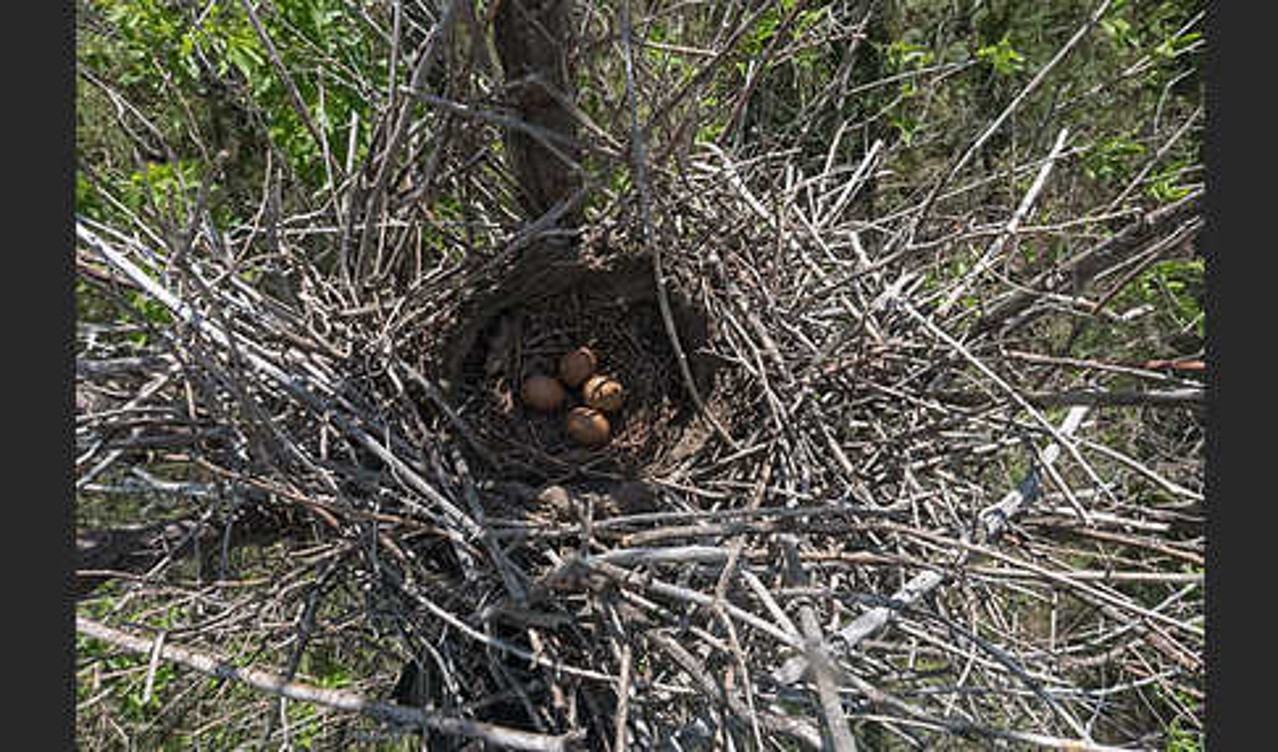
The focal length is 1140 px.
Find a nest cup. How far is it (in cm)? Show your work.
Pixel: (619, 356)
Opposite edges: (466, 419), (706, 335)
Size in pixels = sqrt((706 - 466)**2 + (419 - 335)**2) = 254 px
Real size ~ 19.0 cm
Depth = focal length * real size / size in pixels = 1140 * 19.0 / 254 = 85.3 cm
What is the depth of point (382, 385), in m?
0.723
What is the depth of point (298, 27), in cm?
85.5
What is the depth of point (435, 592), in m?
0.673
